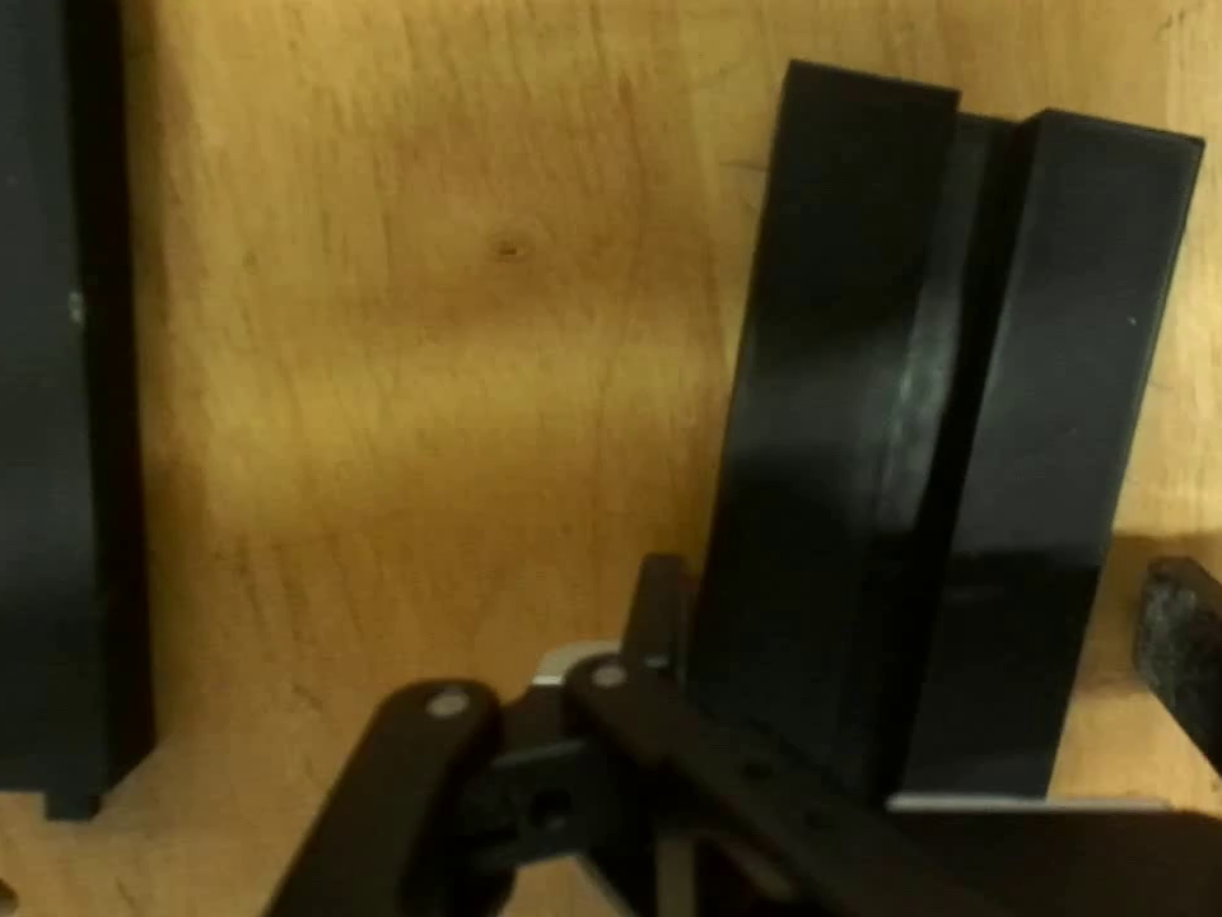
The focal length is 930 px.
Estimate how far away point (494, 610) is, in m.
0.163
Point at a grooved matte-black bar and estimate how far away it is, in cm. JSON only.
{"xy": [35, 530], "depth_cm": 14.1}
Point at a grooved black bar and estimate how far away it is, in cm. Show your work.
Position in the image: (1099, 199)
Endpoints: (970, 445), (1120, 481)
Size in pixels = sqrt((1120 - 970)^2 + (481 - 445)^2) = 154 px
Physical size: about 2.5 cm
Distance from the camera = focal length * physical size / size in pixels = 930 * 2.5 / 154 = 15.1 cm
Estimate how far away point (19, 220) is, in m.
0.132
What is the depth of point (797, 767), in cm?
9.1
